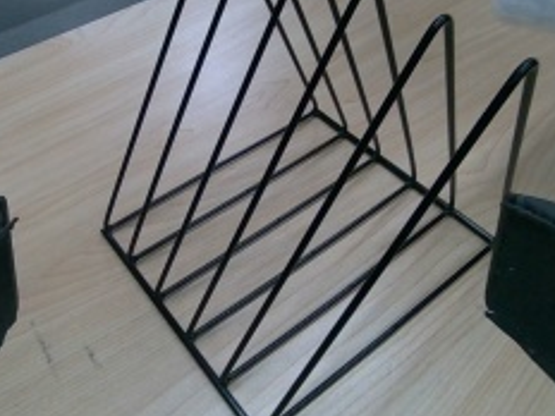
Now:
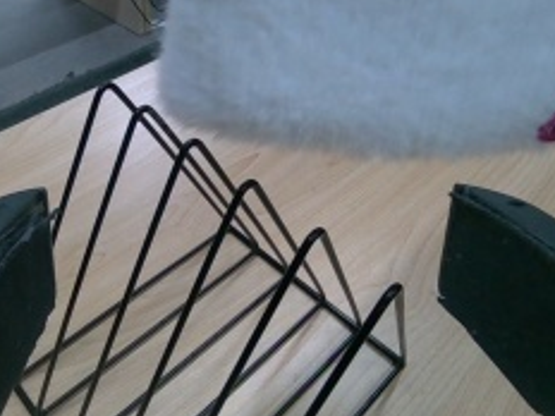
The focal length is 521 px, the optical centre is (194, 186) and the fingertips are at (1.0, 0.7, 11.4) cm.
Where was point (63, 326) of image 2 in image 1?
[151, 188]
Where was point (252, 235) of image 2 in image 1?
[344, 119]
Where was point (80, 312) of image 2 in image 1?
[165, 179]
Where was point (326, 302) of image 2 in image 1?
[416, 183]
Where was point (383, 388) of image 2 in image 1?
[474, 263]
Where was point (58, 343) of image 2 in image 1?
[147, 202]
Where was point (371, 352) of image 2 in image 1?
[463, 231]
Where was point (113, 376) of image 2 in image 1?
[197, 235]
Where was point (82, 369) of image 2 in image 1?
[168, 226]
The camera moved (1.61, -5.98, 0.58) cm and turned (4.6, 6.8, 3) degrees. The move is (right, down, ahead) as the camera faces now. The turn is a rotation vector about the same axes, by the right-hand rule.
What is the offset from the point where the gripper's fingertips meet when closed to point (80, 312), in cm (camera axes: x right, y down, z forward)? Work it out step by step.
In image 1: (165, 179)
Lens distortion: small
With the camera's turn undone = (165, 179) rotated by (-4.6, -6.8, -3) degrees = (103, 224)
Parallax in y = 224 - 312 = -88 px
Pixels from centre = 224 - 186 = 38 px
Depth = (focal length * move down - pixels from centre * move ahead) / parallax = (521 * (-5.98) - 38 * 0.58) / (-88) = (-3115.58 - 22.04) / (-88) = -3137.62 / (-88) = 35.7 cm
Right of the camera = (x - centre x) * depth / focal length = (80 - 194) * 35.7 / 521 = -7.8 cm
Down from the camera = (y - centre y) * depth / focal length = (312 - 186) * 35.7 / 521 = 8.6 cm
Offset = (right, down, depth) - fingertips = (-7.8, 8.6, 35.7) - (1.0, 0.7, 11.4) = (-8.8, 7.9, 24.3) cm
Would closing now pinch that exact spot? no
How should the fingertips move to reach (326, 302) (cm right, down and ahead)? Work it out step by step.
In image 1: (416, 183)
Lens distortion: small
With the camera's turn undone = (416, 183) rotated by (-4.6, -6.8, -3) degrees = (347, 215)
Parallax in y = 215 - 302 = -87 px
Pixels from centre = 215 - 186 = 29 px
Depth = (focal length * move down - pixels from centre * move ahead) / parallax = (521 * (-5.98) - 29 * 0.58) / (-87) = (-3115.58 - 16.82) / (-87) = -3132.4 / (-87) = 36.0 cm
Right of the camera = (x - centre x) * depth / focal length = (326 - 194) * 36.0 / 521 = 9.1 cm
Down from the camera = (y - centre y) * depth / focal length = (302 - 186) * 36.0 / 521 = 8.0 cm
Offset = (right, down, depth) - fingertips = (9.1, 8.0, 36.0) - (1.0, 0.7, 11.4) = (8.1, 7.3, 24.6) cm
Would closing now pinch that exact spot? no
